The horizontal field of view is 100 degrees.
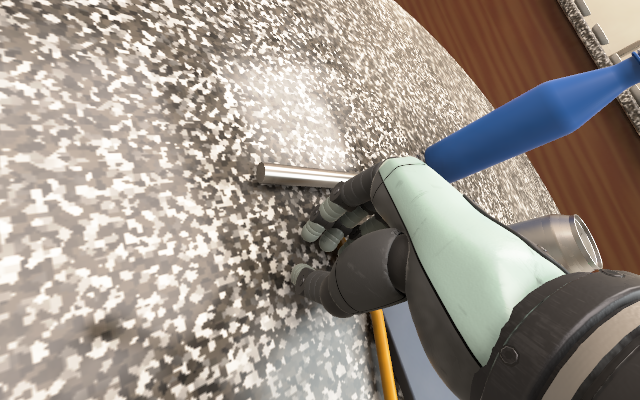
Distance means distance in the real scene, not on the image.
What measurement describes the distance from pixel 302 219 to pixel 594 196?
5.729 ft

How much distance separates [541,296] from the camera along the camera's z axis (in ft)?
0.20

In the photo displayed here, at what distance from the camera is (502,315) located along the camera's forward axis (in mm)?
62

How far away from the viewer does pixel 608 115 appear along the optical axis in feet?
4.07

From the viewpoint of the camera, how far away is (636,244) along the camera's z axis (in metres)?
1.23

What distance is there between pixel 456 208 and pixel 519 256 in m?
0.03

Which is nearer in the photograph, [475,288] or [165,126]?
[475,288]

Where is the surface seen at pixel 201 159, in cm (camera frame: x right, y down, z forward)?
(-8.2, -2.8, 18.4)

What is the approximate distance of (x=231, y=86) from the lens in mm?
221

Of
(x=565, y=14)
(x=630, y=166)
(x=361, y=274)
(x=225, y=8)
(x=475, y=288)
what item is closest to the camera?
(x=475, y=288)

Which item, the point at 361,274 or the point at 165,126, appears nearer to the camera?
the point at 361,274

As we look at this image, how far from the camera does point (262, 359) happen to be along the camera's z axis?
162mm

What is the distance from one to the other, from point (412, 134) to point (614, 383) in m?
0.37

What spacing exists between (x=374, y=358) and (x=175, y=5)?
1.063ft

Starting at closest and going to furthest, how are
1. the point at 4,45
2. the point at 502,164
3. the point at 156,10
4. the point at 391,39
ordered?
1. the point at 4,45
2. the point at 156,10
3. the point at 391,39
4. the point at 502,164

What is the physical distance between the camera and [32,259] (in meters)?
0.12

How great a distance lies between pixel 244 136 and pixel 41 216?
12.5cm

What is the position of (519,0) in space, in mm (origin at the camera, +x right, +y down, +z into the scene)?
(1060, -1060, 1422)

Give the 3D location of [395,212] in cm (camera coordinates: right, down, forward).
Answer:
(3.0, 0.5, 10.8)

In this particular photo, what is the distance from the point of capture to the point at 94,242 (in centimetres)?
13.6

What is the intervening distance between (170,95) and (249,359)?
181 mm

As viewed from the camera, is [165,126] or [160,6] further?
[160,6]

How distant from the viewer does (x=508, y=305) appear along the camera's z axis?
63 millimetres
